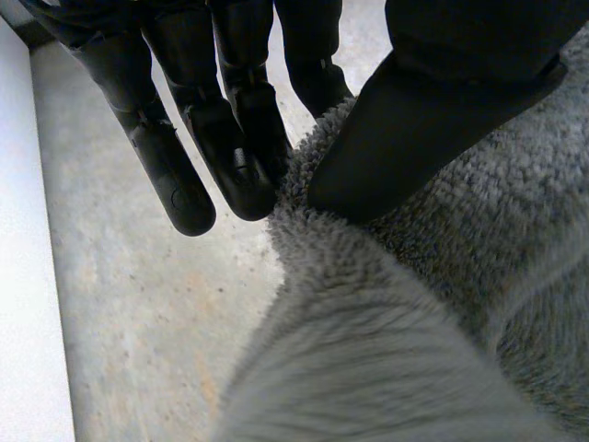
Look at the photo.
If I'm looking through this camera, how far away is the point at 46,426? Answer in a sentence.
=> Looking through the camera, the point at 46,426 is about 22.5 in away.
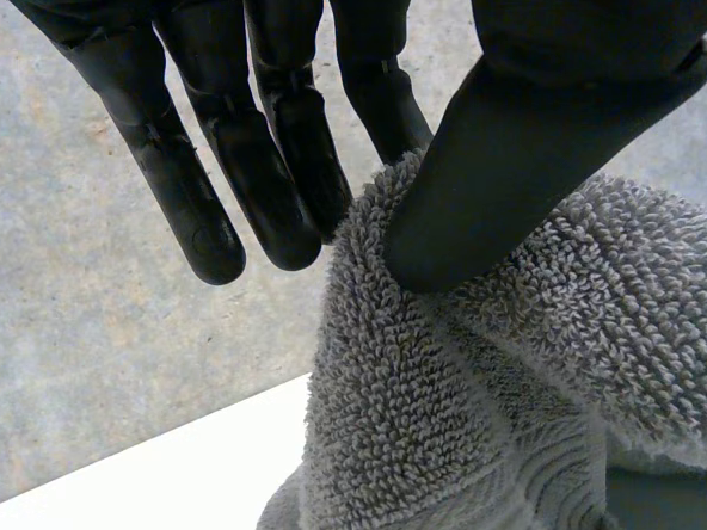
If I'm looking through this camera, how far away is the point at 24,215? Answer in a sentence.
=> Looking through the camera, the point at 24,215 is about 22.5 in away.
